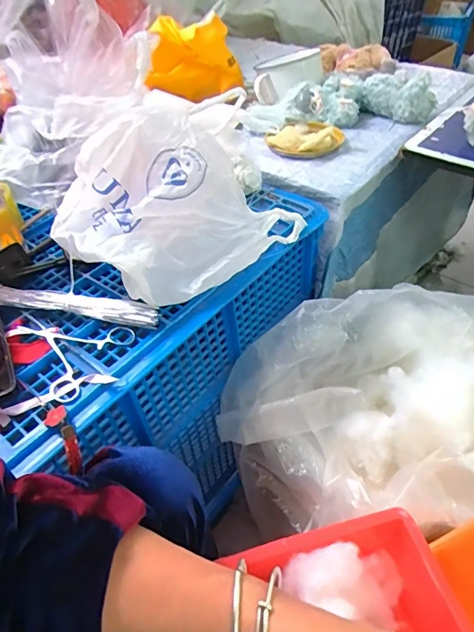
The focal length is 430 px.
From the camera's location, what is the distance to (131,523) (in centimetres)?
29.8

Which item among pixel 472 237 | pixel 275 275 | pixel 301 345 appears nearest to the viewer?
pixel 301 345

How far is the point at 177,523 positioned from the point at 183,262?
30.4 cm

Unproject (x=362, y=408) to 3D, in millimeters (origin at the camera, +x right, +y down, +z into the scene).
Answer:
(175, 129, 596)

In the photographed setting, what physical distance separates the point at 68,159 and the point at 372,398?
56.6 cm

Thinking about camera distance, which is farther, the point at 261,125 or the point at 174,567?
the point at 261,125

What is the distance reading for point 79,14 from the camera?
558mm

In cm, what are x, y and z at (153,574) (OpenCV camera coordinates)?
(-5.4, 16.8, 27.6)

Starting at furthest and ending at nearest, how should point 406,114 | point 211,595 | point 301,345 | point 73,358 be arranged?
point 406,114, point 301,345, point 73,358, point 211,595

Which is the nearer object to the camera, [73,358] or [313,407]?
[73,358]

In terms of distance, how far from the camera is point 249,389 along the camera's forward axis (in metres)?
0.596

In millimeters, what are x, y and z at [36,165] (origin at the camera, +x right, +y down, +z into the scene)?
(-291, -218, 617)

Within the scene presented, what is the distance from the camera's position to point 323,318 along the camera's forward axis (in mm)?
567

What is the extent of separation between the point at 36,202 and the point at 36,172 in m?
0.070

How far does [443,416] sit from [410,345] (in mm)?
122

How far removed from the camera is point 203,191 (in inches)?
19.90

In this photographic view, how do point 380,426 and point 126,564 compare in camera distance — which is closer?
point 126,564

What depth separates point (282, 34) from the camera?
4.528 feet

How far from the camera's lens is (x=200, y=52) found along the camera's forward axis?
904 mm

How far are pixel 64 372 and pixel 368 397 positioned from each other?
42.5 centimetres

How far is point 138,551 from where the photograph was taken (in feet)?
0.939

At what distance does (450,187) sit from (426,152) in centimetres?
46.8

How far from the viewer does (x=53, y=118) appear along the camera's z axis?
59.6cm
